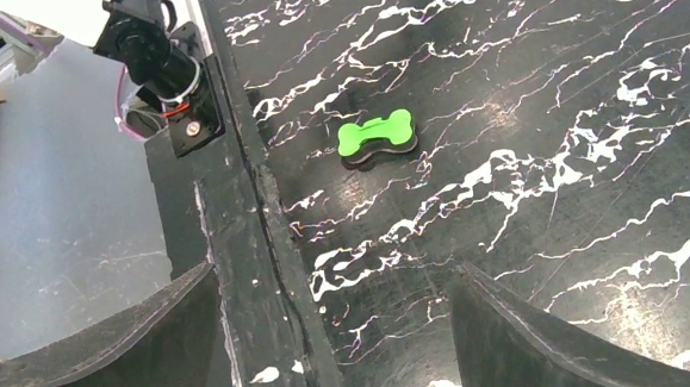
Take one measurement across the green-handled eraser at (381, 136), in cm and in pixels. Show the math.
Real size: about 7.3 cm
Edge pixels: (339, 147), (413, 128)
Apparent size = sqrt((413 - 339)^2 + (147 - 128)^2) = 76 px
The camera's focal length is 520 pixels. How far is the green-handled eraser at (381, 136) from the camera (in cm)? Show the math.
Depth = focal length * real size / apparent size = 520 * 7.3 / 76 = 49.9 cm
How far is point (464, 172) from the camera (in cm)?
45.3
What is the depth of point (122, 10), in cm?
51.0
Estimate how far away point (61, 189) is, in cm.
69.2
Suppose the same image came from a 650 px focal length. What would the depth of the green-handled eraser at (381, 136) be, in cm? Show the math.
Depth = focal length * real size / apparent size = 650 * 7.3 / 76 = 62.4 cm
